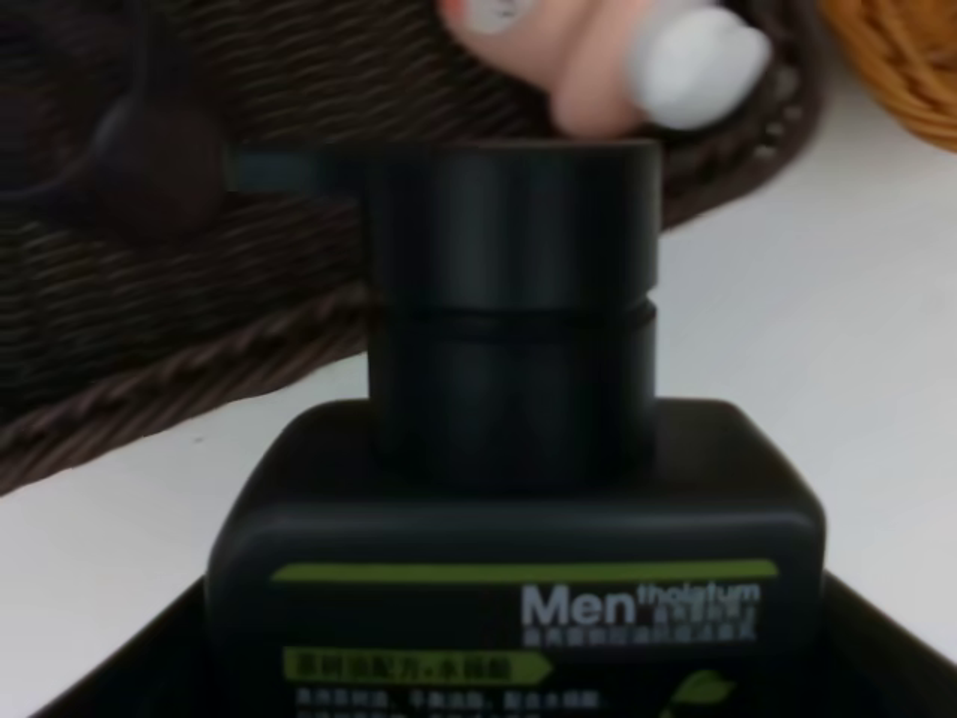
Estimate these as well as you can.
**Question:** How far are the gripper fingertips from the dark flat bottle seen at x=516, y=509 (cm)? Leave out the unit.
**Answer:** 3.4

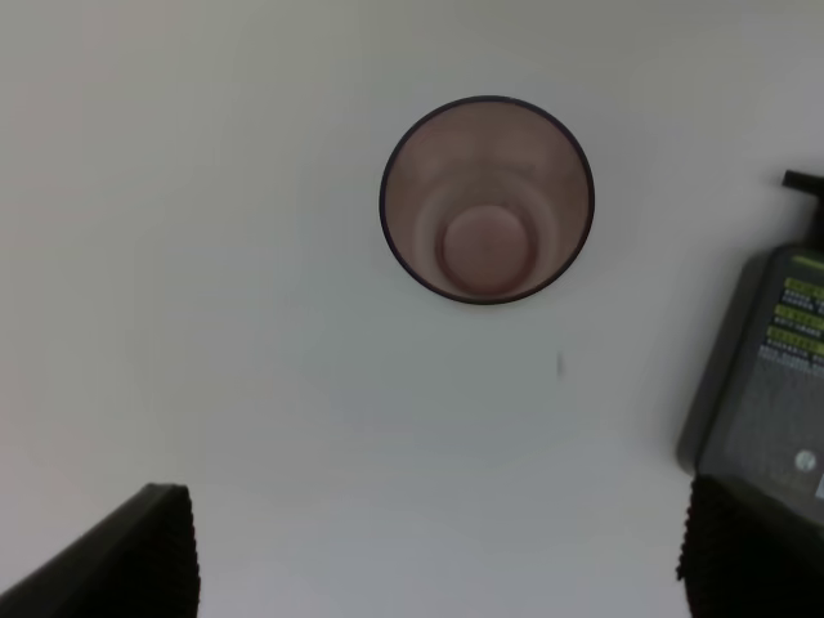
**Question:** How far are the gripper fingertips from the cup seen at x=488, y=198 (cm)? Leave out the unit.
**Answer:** 24.4

